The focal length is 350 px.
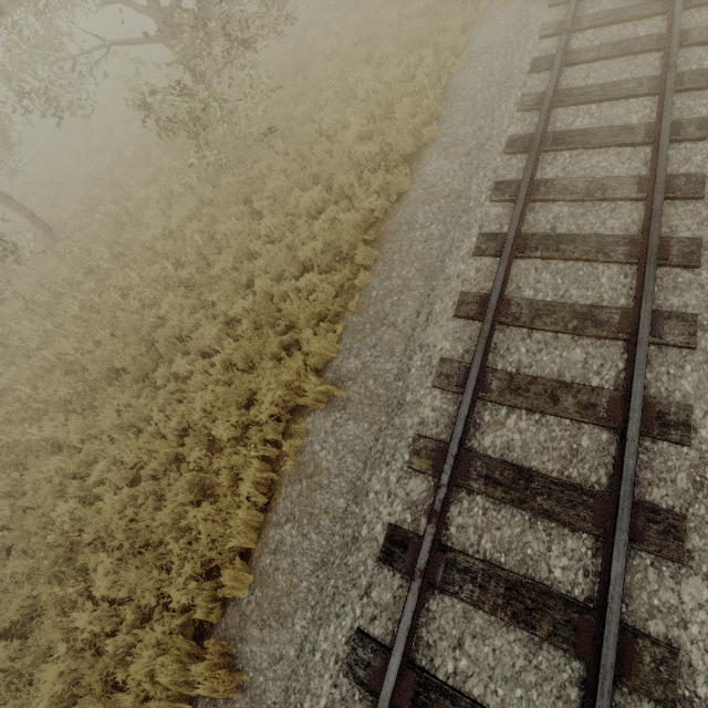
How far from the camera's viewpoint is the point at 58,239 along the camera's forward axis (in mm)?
11219

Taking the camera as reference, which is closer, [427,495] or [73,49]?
[427,495]

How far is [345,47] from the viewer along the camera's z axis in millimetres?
9508

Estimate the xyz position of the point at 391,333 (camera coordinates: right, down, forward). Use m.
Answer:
(0.55, -0.30, 5.23)

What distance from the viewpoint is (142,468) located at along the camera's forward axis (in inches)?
255

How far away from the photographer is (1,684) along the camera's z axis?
17.3ft

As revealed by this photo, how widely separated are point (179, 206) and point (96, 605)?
9.03 m

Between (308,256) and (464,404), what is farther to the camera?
(308,256)

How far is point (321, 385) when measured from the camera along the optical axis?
17.2 ft

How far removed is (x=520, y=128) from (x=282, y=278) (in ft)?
15.8

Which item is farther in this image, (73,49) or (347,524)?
(73,49)

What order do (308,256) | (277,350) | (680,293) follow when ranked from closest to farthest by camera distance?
(680,293) → (277,350) → (308,256)

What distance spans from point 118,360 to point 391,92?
8597 mm

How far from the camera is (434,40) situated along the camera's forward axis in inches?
344

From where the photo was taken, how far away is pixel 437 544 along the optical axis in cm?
365

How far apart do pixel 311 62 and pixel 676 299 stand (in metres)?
11.7

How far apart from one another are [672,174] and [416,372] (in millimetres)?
4141

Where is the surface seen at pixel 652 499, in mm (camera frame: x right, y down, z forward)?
(2757, 1345, 3273)

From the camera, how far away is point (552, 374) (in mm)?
4043

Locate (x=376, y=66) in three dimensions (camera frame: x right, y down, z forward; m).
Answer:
(0.61, -7.67, 9.46)

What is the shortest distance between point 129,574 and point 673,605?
612 centimetres

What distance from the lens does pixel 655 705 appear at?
2.74m

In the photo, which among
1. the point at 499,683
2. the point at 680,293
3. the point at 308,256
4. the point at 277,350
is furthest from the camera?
the point at 308,256
